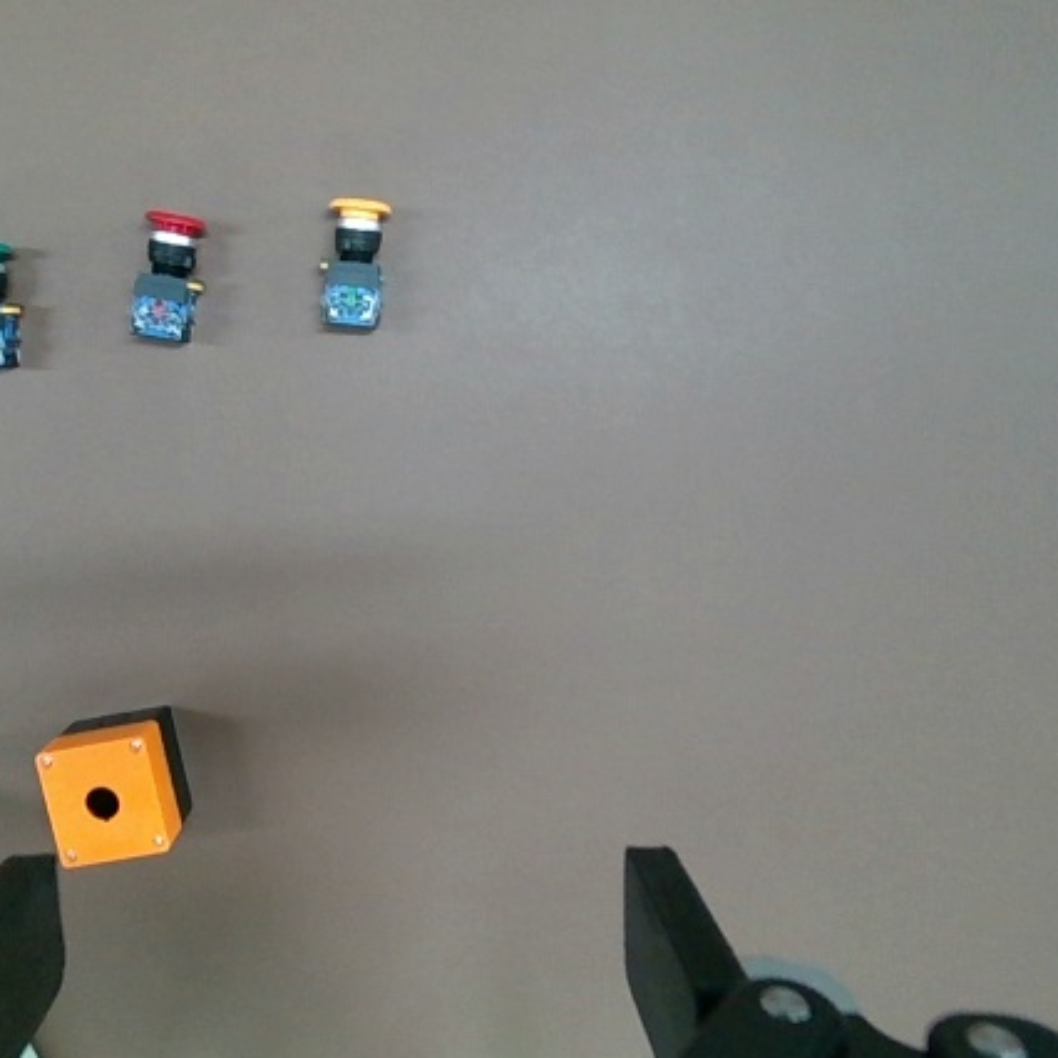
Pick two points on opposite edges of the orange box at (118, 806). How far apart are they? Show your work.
True span ≈ 9.1 cm
Edge pixels: (99, 719), (130, 857)
Span in pixels = √((130 − 99)² + (857 − 719)²) = 141 px
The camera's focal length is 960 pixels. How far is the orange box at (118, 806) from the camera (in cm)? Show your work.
Distance from the camera = focal length × true span ÷ span in pixels = 960 × 9.1 ÷ 141 = 62.0 cm
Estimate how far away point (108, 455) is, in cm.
63.5
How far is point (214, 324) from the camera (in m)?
0.62
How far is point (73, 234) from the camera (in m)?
0.62
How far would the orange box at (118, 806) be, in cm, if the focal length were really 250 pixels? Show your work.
Distance from the camera = focal length × true span ÷ span in pixels = 250 × 9.1 ÷ 141 = 16.1 cm
